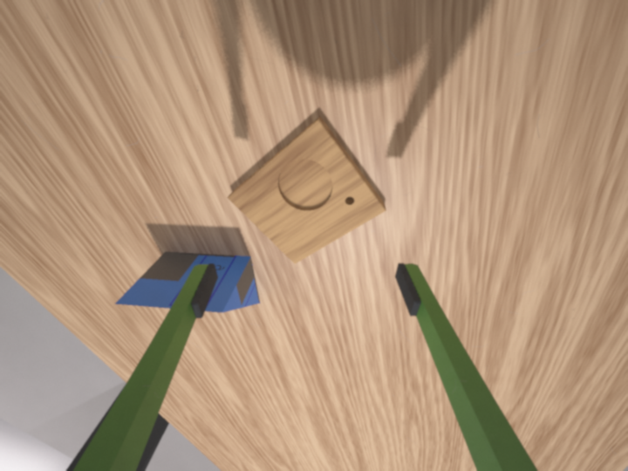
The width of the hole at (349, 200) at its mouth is 0.005 m.
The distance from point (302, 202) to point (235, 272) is 0.069 m.
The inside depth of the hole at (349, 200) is 0.006 m.
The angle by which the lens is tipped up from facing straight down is 34°.
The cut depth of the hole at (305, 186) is 0.003 m.
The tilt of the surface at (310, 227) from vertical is 90°.
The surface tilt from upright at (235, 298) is 0°.
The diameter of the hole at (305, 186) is 0.032 m.
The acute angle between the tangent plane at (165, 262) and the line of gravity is 0°.
